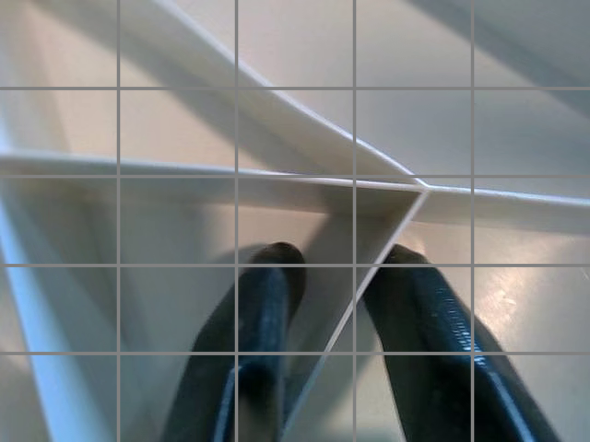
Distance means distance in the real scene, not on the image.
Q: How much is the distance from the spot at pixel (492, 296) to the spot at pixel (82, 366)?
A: 10.5 cm.
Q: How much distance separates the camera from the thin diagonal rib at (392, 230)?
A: 8.8 cm.
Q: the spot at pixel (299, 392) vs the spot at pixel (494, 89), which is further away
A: The spot at pixel (494, 89).
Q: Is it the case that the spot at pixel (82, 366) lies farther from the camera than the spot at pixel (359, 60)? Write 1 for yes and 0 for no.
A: 0
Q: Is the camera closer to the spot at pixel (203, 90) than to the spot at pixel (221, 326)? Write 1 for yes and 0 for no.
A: 0
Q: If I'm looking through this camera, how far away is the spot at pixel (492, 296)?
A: 10.7 cm.
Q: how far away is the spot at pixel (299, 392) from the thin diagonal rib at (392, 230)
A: 4.4 cm.
